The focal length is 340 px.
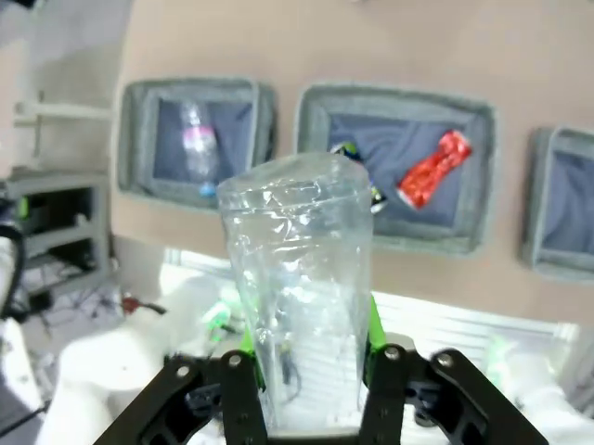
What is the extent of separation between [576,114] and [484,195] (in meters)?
0.243

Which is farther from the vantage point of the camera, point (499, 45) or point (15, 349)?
point (15, 349)

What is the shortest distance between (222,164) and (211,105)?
0.373ft

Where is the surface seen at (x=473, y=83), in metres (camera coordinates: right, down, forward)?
(0.281, -0.231, 0.451)

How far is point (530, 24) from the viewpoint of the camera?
391 millimetres

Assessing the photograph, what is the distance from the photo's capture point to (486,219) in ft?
1.383

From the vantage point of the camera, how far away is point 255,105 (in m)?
0.485

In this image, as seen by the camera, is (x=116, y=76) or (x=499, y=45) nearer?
(x=499, y=45)

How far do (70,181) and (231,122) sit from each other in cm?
134.7

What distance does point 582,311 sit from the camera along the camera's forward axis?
451 millimetres

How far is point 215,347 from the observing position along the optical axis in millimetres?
797

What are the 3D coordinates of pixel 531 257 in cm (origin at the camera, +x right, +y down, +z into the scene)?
(34.0, 3.9, 40.7)

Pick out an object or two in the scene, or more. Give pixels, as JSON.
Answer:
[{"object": "clear plastic cup", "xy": [302, 297]}]

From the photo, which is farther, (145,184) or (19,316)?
(19,316)

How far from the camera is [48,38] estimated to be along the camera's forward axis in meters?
1.863

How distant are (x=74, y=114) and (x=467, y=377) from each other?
1924mm

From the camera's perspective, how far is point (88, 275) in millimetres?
1694

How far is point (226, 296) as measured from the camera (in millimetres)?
806
